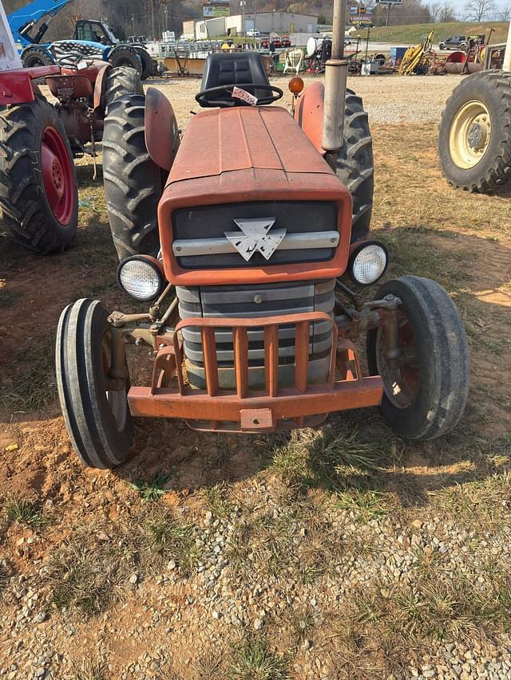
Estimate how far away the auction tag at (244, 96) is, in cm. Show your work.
Opposite edges: (232, 91), (257, 102)
True size: about 18.2 cm
Apparent size = sqrt((257 - 232)^2 + (102 - 91)^2) = 27 px
Focal length: about 510 px
Distance from the camera = focal length * true size / apparent size = 510 * 18.2 / 27 = 343.8 cm
